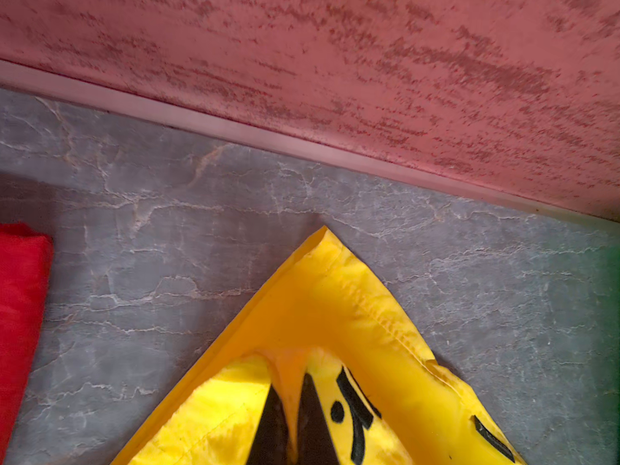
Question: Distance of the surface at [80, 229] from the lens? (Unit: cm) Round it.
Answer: approximately 21 centimetres

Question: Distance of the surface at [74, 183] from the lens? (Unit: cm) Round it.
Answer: approximately 22 centimetres

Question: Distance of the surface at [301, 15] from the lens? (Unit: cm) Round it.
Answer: approximately 18 centimetres

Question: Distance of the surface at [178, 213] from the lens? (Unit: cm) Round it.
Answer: approximately 24 centimetres

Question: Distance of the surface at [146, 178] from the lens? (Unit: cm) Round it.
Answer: approximately 24 centimetres

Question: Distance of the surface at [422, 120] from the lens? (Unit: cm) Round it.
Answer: approximately 27 centimetres

